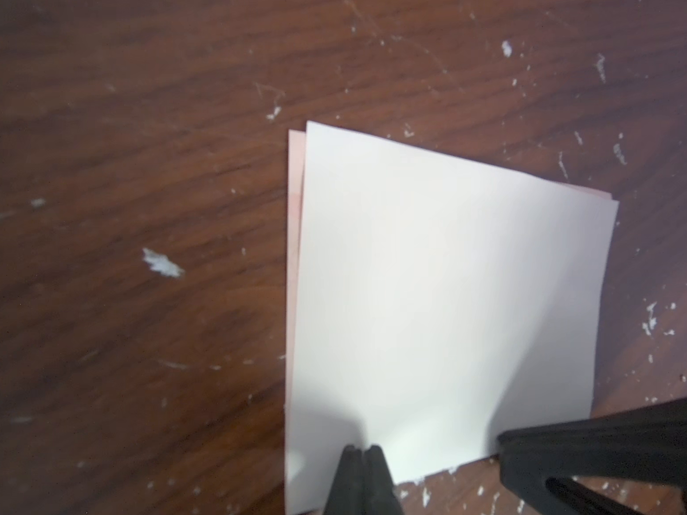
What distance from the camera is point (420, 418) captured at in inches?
3.92

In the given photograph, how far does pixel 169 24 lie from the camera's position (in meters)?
0.073

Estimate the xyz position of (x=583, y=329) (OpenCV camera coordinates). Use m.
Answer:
(0.109, 0.030, 0.129)

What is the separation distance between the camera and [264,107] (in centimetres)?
8.1

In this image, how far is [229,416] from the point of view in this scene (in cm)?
8.0

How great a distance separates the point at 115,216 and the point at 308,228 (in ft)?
0.147

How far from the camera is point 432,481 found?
0.102 meters

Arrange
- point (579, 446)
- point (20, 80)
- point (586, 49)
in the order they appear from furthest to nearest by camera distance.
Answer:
point (586, 49), point (579, 446), point (20, 80)

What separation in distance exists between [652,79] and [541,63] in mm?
76

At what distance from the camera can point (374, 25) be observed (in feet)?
0.300

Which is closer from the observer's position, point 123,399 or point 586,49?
point 123,399

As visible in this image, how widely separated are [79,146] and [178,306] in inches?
1.51

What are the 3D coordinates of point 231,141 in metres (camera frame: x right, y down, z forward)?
(-0.028, -0.028, 0.079)

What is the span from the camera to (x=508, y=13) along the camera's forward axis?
4.35 inches

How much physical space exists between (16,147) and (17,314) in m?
0.032

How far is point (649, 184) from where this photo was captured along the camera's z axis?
14.4cm

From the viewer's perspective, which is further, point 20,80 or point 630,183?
point 630,183

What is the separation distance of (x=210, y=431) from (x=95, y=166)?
0.065 meters

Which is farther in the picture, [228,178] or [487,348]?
[487,348]

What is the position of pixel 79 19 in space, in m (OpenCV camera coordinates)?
(-0.055, -0.047, 0.067)

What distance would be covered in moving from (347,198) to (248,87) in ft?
0.121

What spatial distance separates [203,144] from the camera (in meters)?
0.077

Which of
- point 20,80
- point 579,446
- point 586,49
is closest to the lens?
point 20,80
